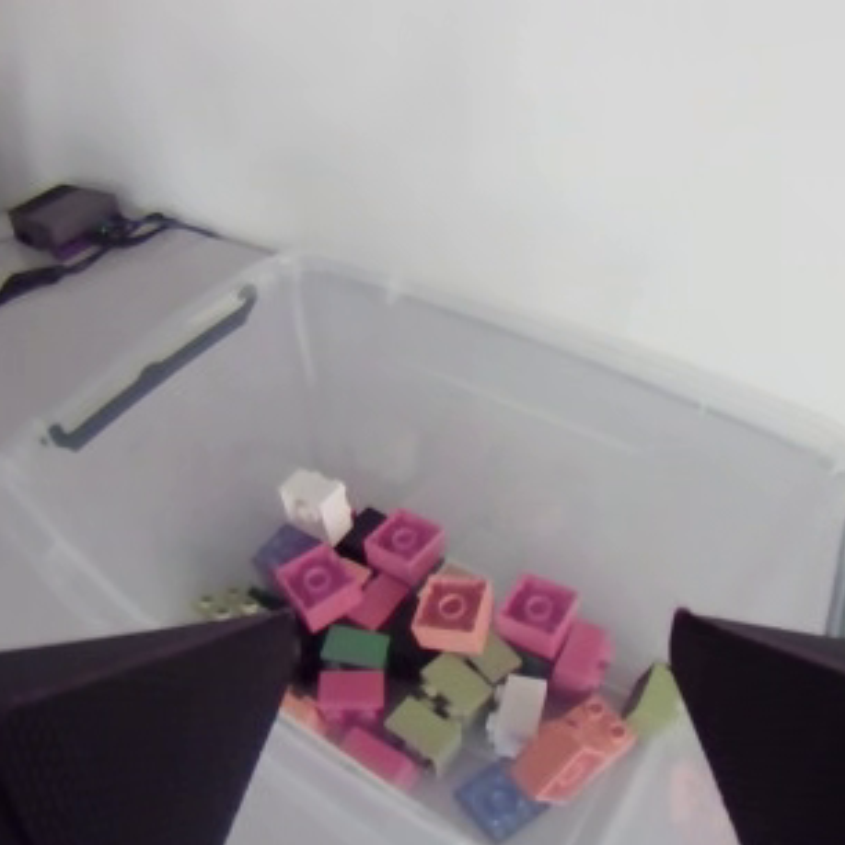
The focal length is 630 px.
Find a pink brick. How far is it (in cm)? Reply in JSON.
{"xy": [537, 617], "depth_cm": 30.0}
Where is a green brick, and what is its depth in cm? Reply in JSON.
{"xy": [415, 722], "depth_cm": 27.1}
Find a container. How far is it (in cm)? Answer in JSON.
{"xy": [611, 473], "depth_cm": 26.3}
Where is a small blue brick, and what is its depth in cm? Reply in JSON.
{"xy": [501, 810], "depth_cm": 25.6}
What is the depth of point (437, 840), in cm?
11.1
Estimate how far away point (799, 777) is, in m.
0.063
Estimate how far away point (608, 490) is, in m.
0.269
